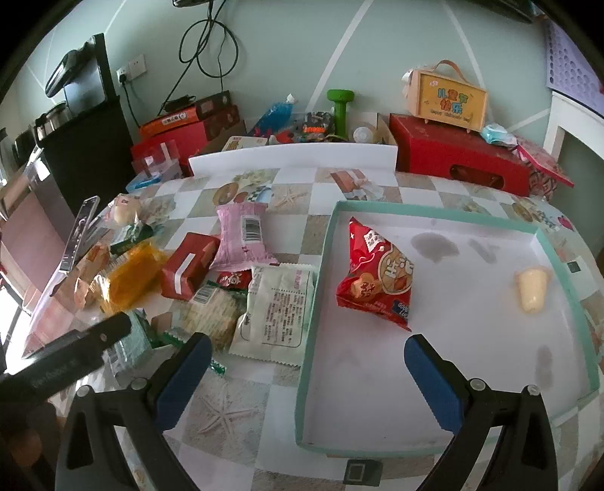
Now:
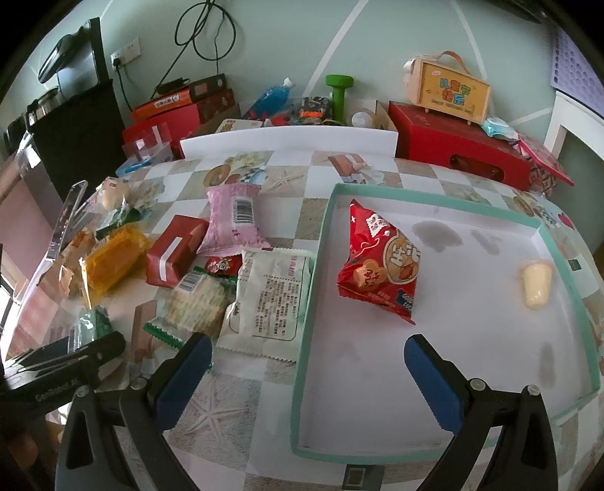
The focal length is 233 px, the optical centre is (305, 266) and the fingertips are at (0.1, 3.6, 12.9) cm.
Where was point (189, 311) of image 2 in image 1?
[204, 322]
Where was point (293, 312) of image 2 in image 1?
[298, 321]
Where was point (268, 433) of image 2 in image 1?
[275, 431]
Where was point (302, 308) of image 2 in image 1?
[306, 317]
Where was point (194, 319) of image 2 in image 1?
[209, 329]
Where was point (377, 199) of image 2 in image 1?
[377, 214]
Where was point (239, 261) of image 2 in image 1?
[249, 276]
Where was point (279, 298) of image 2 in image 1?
[285, 309]
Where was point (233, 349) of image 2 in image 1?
[244, 355]
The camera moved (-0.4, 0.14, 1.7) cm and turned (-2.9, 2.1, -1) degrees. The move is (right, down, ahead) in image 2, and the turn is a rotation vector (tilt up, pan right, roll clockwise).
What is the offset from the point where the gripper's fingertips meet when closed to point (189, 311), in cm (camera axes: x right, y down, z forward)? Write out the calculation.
Match in image 1: (204, 322)
Lens distortion: too large to triangulate
Depth ≈ 15.2 cm
Right of the camera ≈ -8.4 cm
Down from the camera ≈ 3.3 cm
From the fingertips = (right, down, depth) - fingertips = (-8.4, 3.3, 15.2) - (0.1, 3.6, 12.9) = (-8.5, -0.3, 2.3) cm
Between the fingers? no
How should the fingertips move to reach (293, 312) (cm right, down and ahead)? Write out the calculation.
Match in image 1: (298, 321)
Lens distortion: small
Corrected for the turn = (298, 321) rotated by (2.9, -2.1, 1) degrees = (289, 309)
Shift in x = 289 - 293 = -4 px, too small to triangulate
Depth ≈ 15.5 cm
Right of the camera = (x - centre x) × depth / focal length = (293 - 305) × 15.5 / 233 = -0.8 cm
Down from the camera = (y - centre y) × depth / focal length = (312 - 266) × 15.5 / 233 = 3.1 cm
From the fingertips = (right, down, depth) - fingertips = (-0.8, 3.1, 15.5) - (0.1, 3.6, 12.9) = (-0.9, -0.5, 2.6) cm
Between the fingers? no
